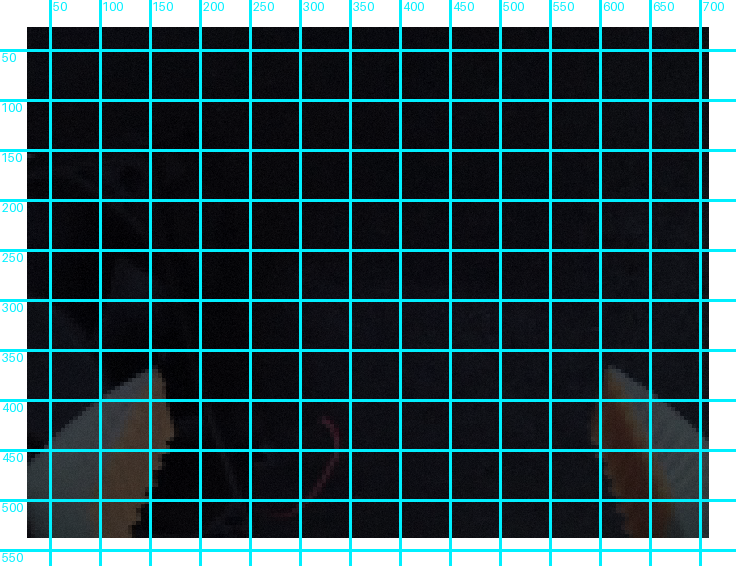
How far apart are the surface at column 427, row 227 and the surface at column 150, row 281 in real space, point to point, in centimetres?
5.8
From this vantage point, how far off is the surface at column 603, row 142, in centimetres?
11.3
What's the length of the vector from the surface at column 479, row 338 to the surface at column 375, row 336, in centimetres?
2.4
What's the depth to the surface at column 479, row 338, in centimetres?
13.5
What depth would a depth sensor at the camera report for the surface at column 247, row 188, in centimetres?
12.2
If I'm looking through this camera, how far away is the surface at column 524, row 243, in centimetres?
12.4
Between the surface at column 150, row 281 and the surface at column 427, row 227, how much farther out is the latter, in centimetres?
2.1
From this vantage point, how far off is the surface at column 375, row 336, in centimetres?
13.6
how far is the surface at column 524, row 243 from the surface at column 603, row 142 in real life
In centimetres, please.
2.9
